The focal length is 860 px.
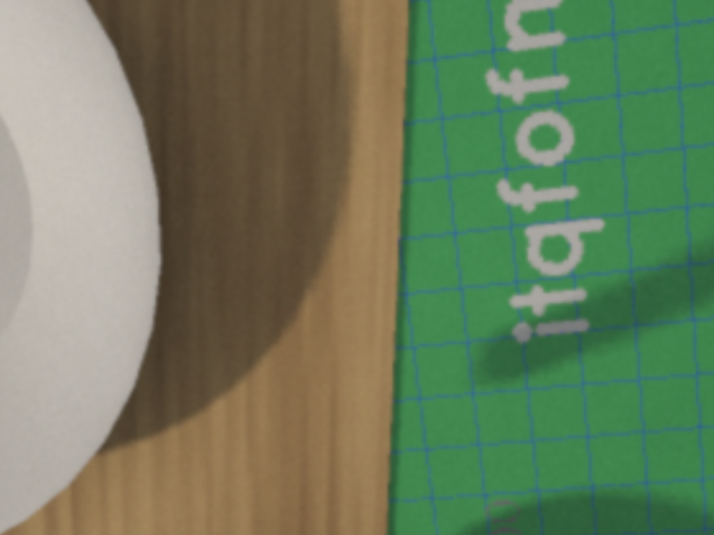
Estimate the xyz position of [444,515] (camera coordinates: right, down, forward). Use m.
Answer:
(0.019, 0.054, 0.183)

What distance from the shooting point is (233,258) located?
7.11 inches

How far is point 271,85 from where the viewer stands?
0.570 feet

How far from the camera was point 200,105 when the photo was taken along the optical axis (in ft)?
0.580

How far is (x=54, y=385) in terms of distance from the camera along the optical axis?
0.584 feet

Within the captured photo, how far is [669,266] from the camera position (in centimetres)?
16.7

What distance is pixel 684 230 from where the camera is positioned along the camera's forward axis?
0.166 metres

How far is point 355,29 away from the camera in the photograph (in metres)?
0.169

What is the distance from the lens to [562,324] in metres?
0.173

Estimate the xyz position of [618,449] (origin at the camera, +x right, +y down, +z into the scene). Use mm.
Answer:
(54, 38, 175)

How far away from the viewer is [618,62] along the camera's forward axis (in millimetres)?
163
